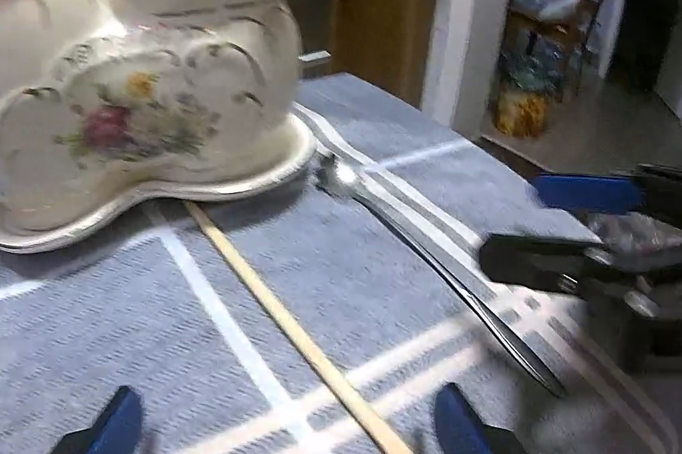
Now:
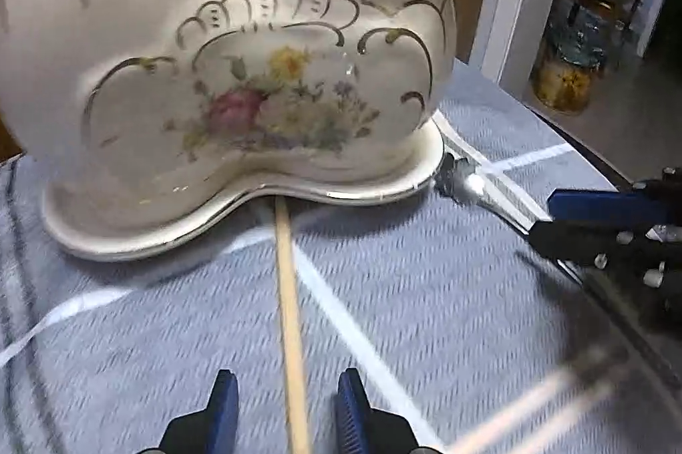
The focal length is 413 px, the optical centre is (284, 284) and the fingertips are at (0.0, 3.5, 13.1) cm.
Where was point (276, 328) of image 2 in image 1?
[156, 305]
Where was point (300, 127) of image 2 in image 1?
[160, 135]
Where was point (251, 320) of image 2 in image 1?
[136, 300]
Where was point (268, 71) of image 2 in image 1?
[126, 92]
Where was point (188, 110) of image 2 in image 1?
[69, 127]
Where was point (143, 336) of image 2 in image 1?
[52, 315]
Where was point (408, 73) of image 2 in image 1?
[236, 77]
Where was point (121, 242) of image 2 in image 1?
[35, 238]
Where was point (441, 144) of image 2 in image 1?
[312, 147]
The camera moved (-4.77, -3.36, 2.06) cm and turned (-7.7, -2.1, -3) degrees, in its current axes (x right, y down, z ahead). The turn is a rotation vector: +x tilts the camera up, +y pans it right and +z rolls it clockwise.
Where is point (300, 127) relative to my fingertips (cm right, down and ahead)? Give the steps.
Match in image 1: (160, 135)
Lens distortion: too large to triangulate
Estimated depth: about 13.3 cm
Right of the camera: about 0.5 cm
Down from the camera: about -5.3 cm
From the fingertips = (right, down, depth) - fingertips = (0.5, -5.3, 13.3) - (0.0, 3.5, 13.1) = (0.5, -8.8, 0.2) cm
Between the fingers? no
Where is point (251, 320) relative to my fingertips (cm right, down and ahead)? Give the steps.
Match in image 1: (136, 300)
Lens distortion: too large to triangulate
Estimated depth: about 15.3 cm
Right of the camera = (x - centre x) * depth / focal length = (251 - 284) * 15.3 / 413 = -1.2 cm
Down from the camera = (y - centre y) * depth / focal length = (320 - 284) * 15.3 / 413 = 1.3 cm
From the fingertips = (right, down, depth) - fingertips = (-1.2, 1.3, 15.3) - (0.0, 3.5, 13.1) = (-1.2, -2.2, 2.2) cm
Between the fingers? no
